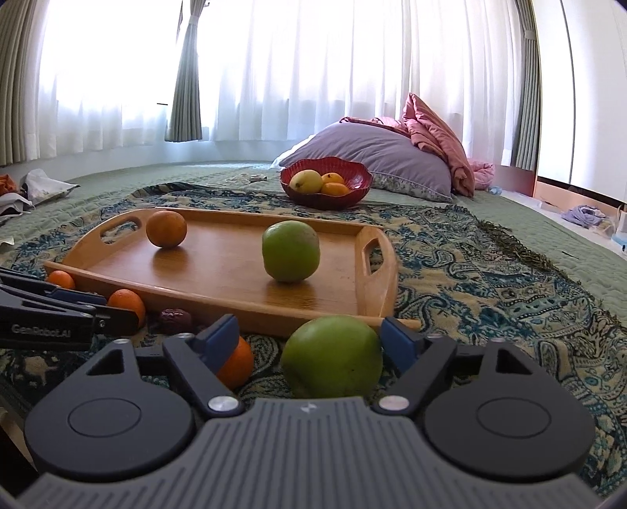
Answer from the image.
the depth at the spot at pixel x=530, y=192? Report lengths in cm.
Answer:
146 centimetres
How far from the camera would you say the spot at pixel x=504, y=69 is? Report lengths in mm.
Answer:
1271 millimetres
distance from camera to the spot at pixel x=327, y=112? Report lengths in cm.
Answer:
163 centimetres
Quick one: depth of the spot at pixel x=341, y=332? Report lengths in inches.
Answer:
5 inches
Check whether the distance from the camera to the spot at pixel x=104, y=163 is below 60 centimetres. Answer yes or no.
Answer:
no
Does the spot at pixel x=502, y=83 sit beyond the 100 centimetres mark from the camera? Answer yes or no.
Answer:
yes
